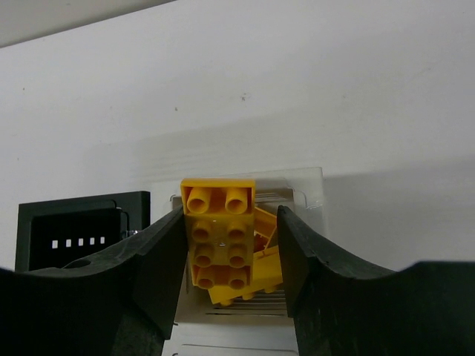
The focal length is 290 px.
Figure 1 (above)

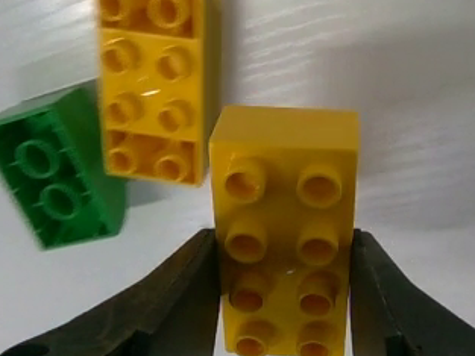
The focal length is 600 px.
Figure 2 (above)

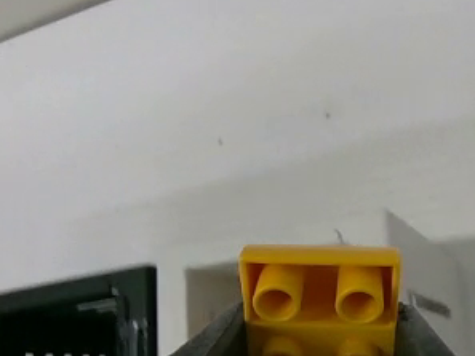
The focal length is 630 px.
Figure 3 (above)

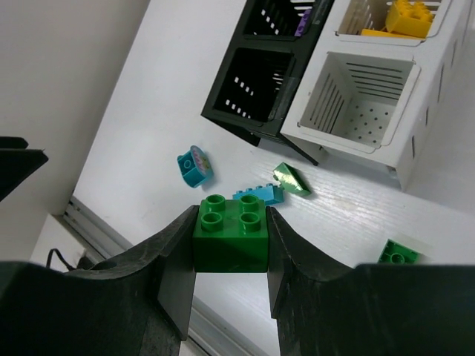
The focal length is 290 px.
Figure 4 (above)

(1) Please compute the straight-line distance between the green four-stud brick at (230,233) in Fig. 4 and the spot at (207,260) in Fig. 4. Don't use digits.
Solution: sixteen millimetres
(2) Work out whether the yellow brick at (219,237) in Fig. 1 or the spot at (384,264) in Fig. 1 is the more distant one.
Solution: the spot at (384,264) in Fig. 1
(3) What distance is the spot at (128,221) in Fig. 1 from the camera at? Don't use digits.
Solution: one hundred eighty-eight millimetres
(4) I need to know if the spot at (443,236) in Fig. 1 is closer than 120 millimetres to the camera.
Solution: nope
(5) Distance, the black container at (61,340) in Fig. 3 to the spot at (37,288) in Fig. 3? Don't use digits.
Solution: fifty-one millimetres
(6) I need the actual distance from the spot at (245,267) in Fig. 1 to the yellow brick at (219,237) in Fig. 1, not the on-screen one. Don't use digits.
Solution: twenty-four millimetres
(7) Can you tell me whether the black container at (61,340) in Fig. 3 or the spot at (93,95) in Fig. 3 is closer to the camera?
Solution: the black container at (61,340) in Fig. 3
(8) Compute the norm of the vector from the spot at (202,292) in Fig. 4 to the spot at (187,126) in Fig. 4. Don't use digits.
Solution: two hundred eighty-four millimetres
